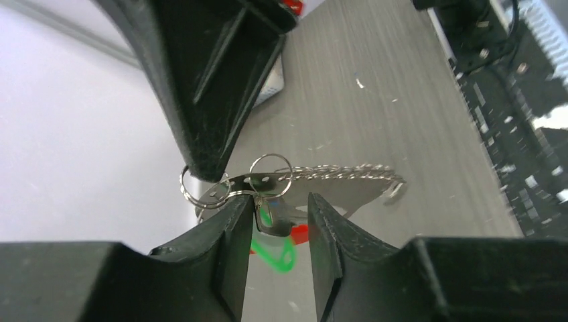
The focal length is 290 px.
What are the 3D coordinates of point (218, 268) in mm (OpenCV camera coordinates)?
(-16, 26, 72)

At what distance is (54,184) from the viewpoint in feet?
2.081

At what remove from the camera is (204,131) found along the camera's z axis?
13.0 centimetres

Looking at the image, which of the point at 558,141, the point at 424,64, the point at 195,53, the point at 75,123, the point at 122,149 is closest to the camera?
the point at 195,53

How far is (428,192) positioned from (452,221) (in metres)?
0.052

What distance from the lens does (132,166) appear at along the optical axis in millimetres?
778

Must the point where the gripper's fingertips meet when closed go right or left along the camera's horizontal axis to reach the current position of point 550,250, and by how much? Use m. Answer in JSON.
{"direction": "right", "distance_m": 0.034}

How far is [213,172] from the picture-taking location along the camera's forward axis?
0.435ft

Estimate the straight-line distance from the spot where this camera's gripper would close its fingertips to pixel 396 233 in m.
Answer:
0.365

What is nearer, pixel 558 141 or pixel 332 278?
pixel 332 278

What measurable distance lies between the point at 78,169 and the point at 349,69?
0.665m

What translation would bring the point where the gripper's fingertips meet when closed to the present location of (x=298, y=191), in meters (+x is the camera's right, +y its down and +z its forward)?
(0.011, -0.002, 0.014)

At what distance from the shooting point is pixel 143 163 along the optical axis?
80.5 centimetres

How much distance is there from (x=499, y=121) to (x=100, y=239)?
80.7 centimetres

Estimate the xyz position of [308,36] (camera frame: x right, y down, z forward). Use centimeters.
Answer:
(6.2, -31.5, 72.1)

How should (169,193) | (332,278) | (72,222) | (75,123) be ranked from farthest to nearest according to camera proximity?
(169,193), (75,123), (72,222), (332,278)

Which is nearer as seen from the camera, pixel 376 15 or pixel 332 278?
pixel 332 278

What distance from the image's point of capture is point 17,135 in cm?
61.5

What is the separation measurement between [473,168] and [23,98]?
899 mm

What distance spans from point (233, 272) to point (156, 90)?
0.088m

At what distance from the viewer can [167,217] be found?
803mm

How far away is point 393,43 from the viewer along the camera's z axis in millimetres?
548

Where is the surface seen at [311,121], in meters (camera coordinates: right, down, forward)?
(0.060, -0.090, 0.639)

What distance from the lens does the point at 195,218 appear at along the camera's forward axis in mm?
864

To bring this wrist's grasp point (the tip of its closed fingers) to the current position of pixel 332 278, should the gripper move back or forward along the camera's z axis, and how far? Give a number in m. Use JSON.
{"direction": "back", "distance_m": 0.077}

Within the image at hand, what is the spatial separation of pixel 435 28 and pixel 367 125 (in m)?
0.201

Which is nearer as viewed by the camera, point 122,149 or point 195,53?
point 195,53
